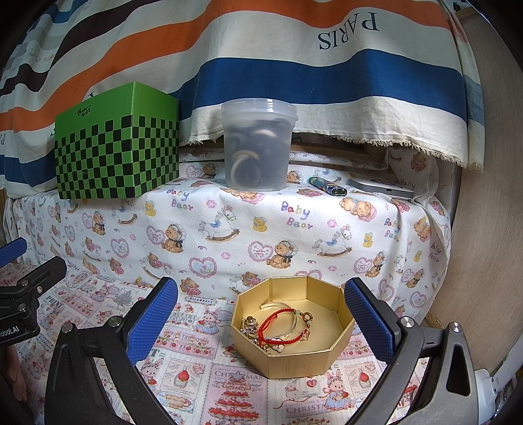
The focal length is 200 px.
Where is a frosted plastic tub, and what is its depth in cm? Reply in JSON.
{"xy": [258, 127], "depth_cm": 19.7}
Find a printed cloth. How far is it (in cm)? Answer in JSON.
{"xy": [358, 81], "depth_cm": 17.5}
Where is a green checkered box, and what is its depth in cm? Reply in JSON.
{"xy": [117, 142], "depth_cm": 16.3}
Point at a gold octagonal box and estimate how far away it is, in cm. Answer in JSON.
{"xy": [309, 357], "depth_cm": 12.7}
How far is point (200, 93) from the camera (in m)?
0.205
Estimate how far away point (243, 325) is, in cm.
19.7
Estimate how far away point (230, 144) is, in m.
0.214
